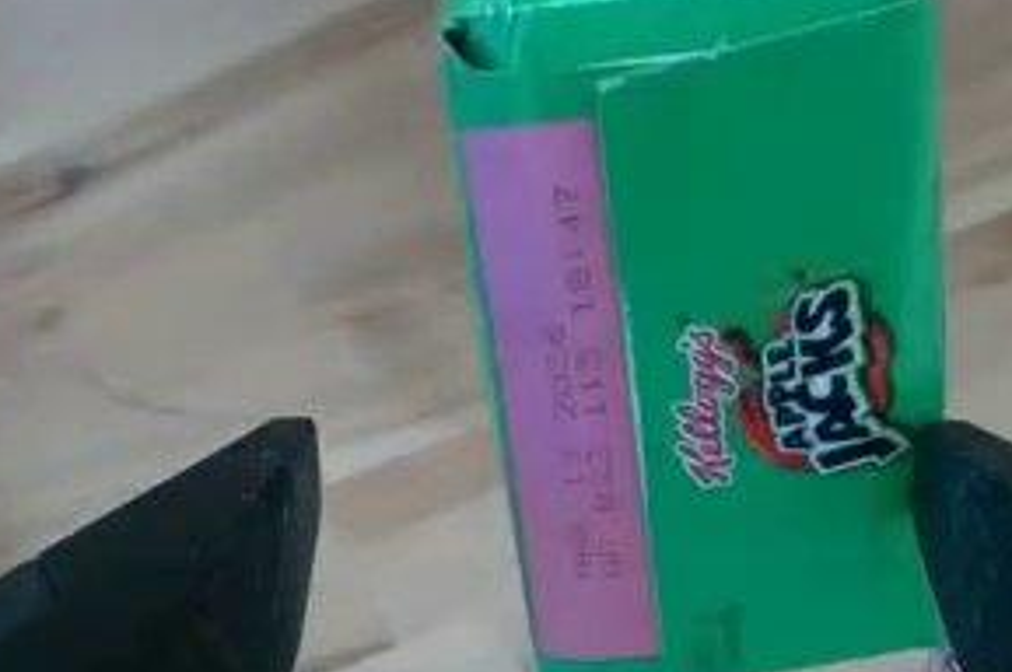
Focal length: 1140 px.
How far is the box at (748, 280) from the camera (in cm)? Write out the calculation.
Physical size ≈ 4.1 cm
Edges: (479, 319), (940, 253)
Apparent size = sqrt((940 - 479)^2 + (319 - 253)^2) = 466 px
Distance = focal length * physical size / apparent size = 1140 * 4.1 / 466 = 10.0 cm
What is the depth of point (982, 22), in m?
0.21
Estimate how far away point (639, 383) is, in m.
0.10
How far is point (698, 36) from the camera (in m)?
0.09
